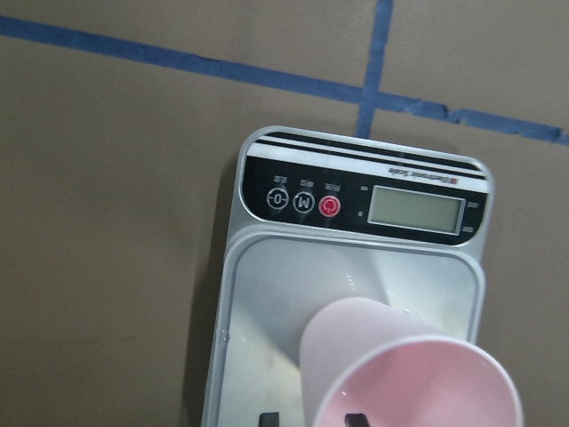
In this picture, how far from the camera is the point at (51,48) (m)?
0.223 metres.
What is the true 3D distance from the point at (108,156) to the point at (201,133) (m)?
0.054 metres.
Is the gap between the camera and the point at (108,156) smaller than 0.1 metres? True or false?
False.
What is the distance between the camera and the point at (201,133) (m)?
0.238 metres.
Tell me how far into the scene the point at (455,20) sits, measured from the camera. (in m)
0.246 metres.
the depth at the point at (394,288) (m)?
0.227 metres.
